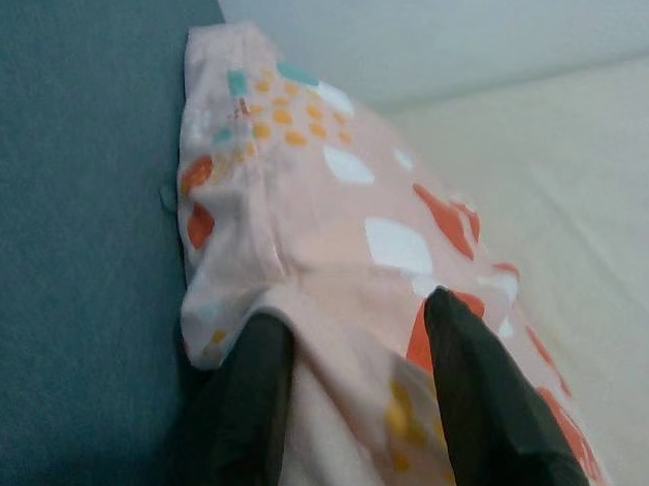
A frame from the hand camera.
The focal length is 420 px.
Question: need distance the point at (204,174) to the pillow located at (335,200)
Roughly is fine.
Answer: about 4in

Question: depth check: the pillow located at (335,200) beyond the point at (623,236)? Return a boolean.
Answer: false

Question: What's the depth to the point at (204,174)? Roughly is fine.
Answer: about 10in

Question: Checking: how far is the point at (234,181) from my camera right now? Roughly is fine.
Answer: about 9in

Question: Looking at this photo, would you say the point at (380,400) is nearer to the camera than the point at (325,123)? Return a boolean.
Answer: true

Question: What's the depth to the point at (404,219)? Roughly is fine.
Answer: about 9in

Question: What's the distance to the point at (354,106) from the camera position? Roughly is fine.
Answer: about 13in

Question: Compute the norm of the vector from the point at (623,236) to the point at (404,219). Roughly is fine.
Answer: about 16in

